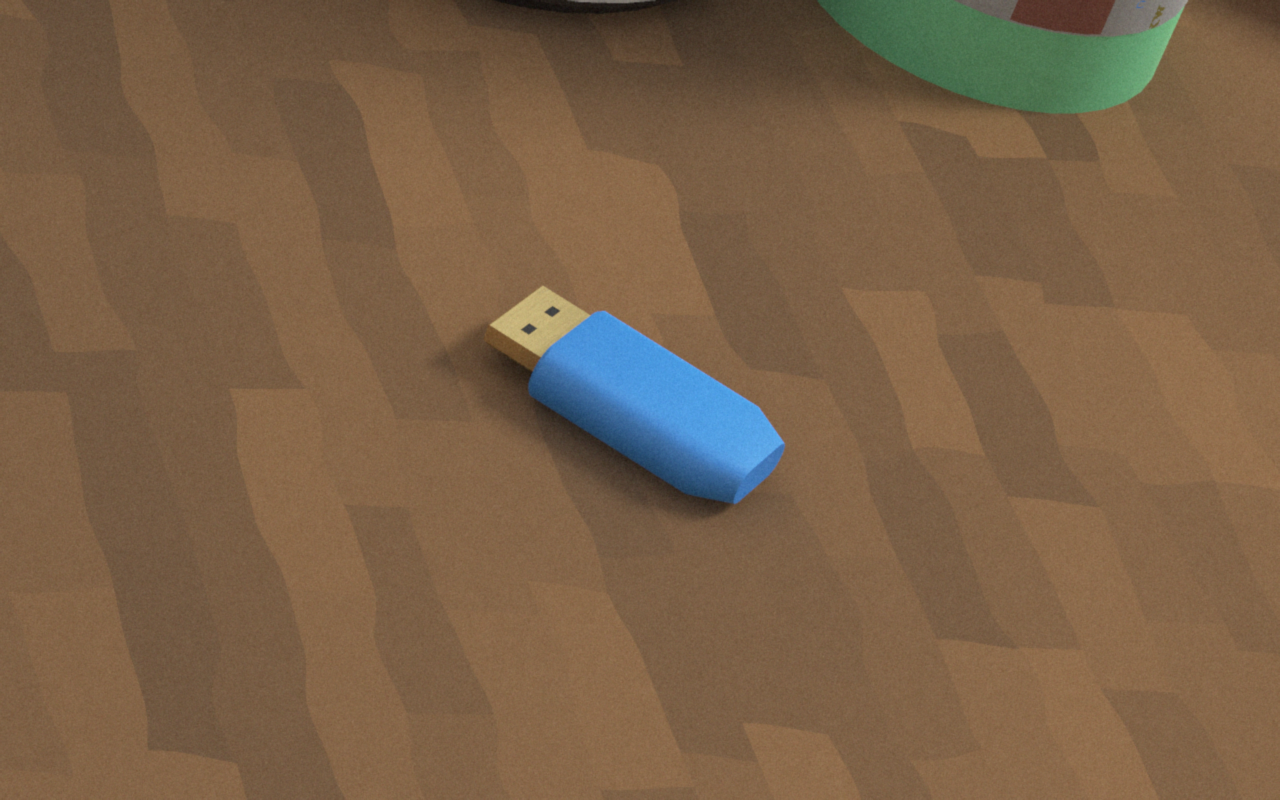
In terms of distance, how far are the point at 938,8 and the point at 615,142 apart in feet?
0.210

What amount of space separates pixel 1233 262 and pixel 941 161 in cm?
4.7

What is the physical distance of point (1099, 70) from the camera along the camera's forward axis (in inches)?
27.38

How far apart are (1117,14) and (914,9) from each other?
31 millimetres

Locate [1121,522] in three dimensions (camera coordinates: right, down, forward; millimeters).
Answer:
(67, 17, 618)

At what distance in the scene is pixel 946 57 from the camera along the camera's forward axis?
691mm

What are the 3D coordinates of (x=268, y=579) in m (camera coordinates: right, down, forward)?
(-0.046, 0.022, 0.553)

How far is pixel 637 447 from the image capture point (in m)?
0.590

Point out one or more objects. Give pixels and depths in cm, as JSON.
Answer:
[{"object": "plug", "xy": [638, 397], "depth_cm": 59.2}]

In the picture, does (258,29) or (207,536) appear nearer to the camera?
(207,536)

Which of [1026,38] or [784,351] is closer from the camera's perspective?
[784,351]

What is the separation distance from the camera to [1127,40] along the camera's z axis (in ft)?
2.278

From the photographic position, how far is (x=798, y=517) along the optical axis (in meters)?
0.596

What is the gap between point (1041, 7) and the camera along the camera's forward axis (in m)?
0.684

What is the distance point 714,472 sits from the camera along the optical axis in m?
0.587

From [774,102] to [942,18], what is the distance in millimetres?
32

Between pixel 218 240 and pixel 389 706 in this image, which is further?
pixel 218 240

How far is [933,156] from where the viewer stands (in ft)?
2.222
